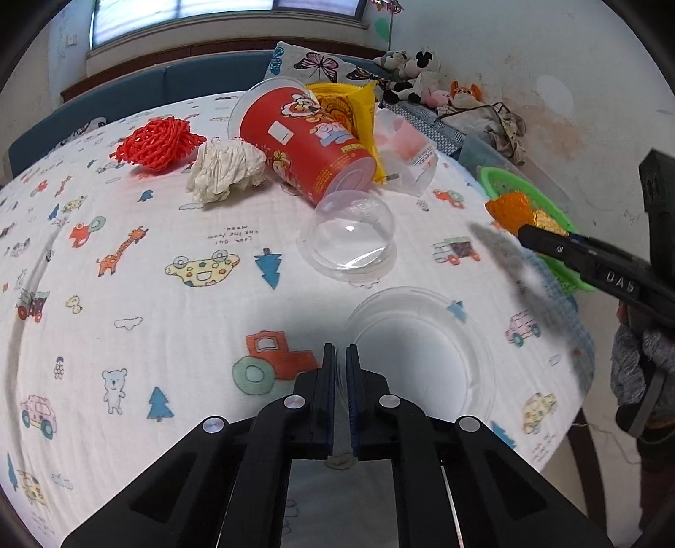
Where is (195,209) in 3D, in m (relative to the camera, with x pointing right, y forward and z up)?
(-0.113, 0.179, 0.062)

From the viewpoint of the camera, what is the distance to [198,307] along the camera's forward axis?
0.444 ft

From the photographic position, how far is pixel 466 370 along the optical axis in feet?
0.47

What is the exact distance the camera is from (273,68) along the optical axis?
81.1cm

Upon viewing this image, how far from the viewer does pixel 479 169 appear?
0.75m

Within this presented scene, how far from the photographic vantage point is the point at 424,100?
97.5 cm

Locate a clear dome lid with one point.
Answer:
(350, 236)

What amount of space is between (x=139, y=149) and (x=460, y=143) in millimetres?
1057

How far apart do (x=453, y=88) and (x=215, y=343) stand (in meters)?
1.38

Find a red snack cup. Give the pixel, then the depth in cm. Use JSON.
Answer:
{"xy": [303, 143], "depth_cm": 15.9}

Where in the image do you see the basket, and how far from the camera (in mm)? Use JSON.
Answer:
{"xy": [498, 181], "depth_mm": 376}

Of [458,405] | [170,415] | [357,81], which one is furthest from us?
[357,81]

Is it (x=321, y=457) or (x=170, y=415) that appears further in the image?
(x=170, y=415)

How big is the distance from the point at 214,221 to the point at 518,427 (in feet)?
0.86

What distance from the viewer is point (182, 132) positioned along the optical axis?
0.613 ft

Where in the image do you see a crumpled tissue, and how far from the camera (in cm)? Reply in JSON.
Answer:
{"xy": [225, 168], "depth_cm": 15.7}

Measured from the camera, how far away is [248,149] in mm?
163

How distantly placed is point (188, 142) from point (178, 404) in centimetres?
23.7

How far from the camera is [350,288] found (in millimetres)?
163

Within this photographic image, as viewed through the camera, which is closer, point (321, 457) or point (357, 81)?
point (321, 457)

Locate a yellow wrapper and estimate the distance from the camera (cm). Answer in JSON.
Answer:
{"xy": [350, 105], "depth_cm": 16.3}

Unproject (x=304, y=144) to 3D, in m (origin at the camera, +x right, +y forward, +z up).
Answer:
(-0.022, 0.160, 0.099)

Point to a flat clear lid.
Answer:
[422,350]
